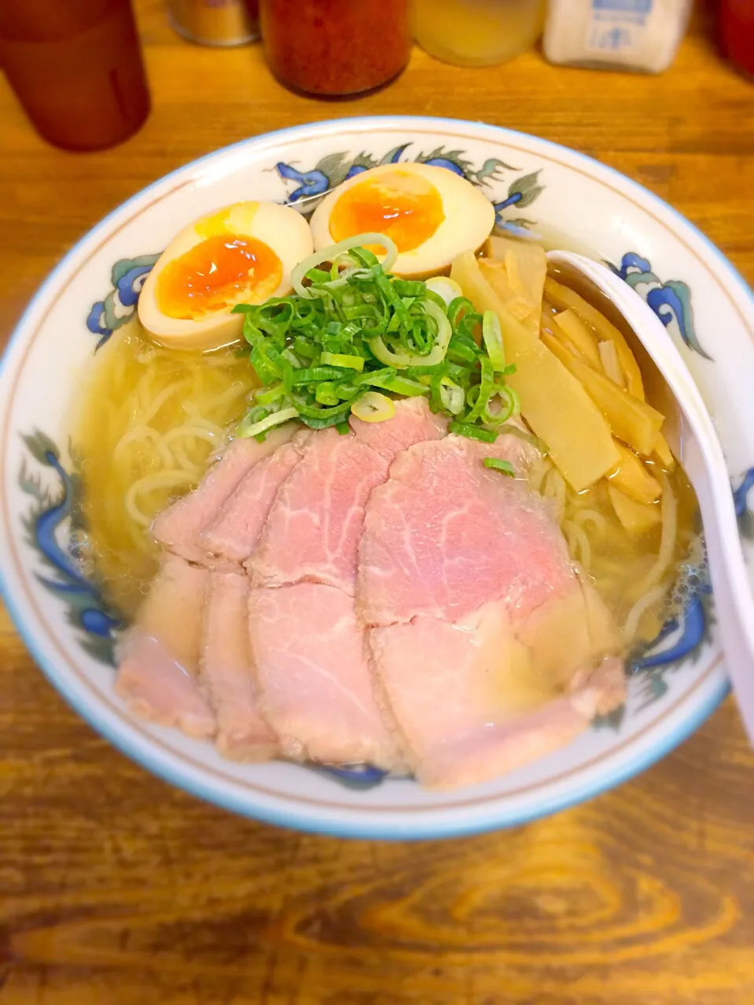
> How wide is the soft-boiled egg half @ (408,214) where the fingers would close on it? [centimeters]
3.4 cm.
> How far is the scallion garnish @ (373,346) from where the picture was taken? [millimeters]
265 mm.
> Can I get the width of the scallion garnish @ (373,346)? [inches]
3.0 in.
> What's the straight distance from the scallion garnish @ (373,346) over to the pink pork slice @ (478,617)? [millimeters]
81 mm.
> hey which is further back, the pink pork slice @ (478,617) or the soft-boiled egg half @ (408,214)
The soft-boiled egg half.
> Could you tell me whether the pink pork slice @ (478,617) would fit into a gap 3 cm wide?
No.
